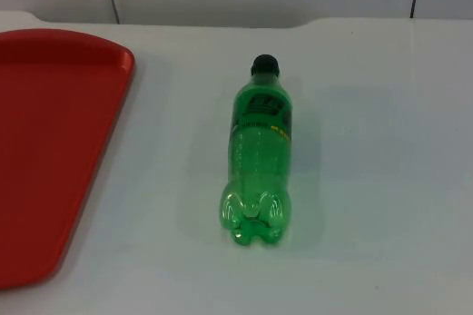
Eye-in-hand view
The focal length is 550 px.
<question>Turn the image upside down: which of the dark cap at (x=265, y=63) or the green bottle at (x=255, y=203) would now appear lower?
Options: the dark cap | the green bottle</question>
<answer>the dark cap</answer>
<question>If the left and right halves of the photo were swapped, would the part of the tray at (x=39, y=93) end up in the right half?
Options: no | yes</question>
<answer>yes</answer>
